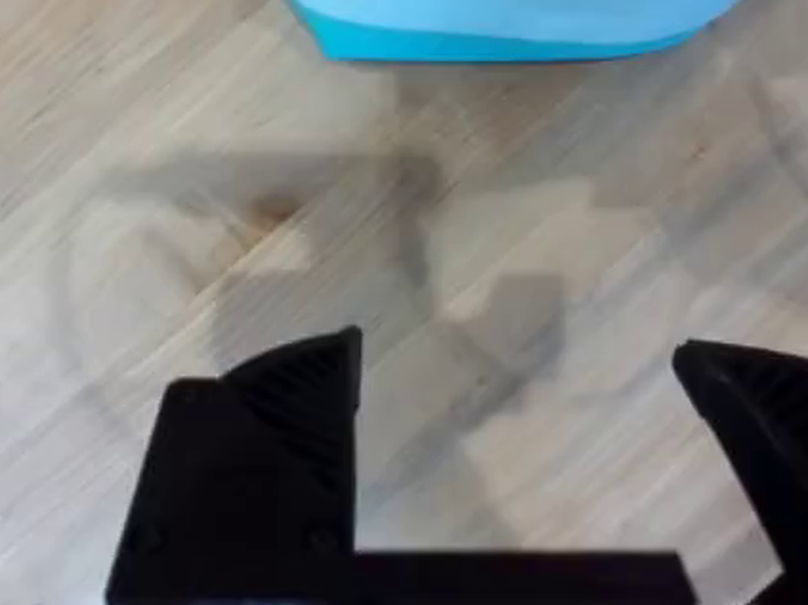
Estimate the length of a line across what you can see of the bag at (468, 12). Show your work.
True size ≈ 21.7 cm
Edge pixels: (297, 12), (724, 12)
Size in the image = 724 − 297 = 427 px
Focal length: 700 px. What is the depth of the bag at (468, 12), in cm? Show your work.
Depth = focal length × true size ÷ size in the image = 700 × 21.7 ÷ 427 = 35.6 cm
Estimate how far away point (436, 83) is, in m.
0.377
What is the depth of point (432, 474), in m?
0.391
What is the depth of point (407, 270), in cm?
38.2
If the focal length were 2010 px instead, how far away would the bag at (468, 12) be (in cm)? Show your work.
Depth = focal length × true size ÷ size in the image = 2010 × 21.7 ÷ 427 = 102.1 cm
